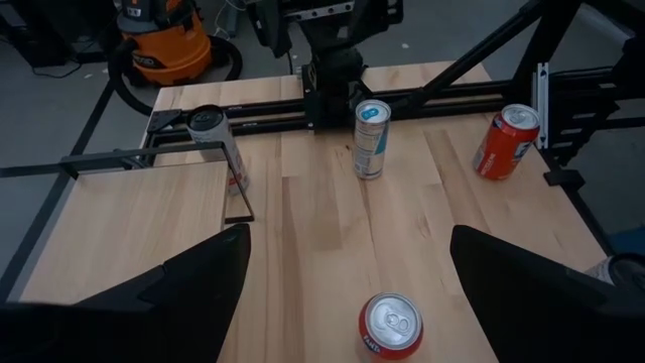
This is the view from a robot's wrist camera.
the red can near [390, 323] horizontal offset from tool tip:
54 millimetres right
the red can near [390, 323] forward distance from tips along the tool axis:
158 millimetres
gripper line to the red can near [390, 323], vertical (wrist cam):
182 millimetres down
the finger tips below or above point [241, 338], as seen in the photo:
above
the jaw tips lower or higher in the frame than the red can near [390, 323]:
higher
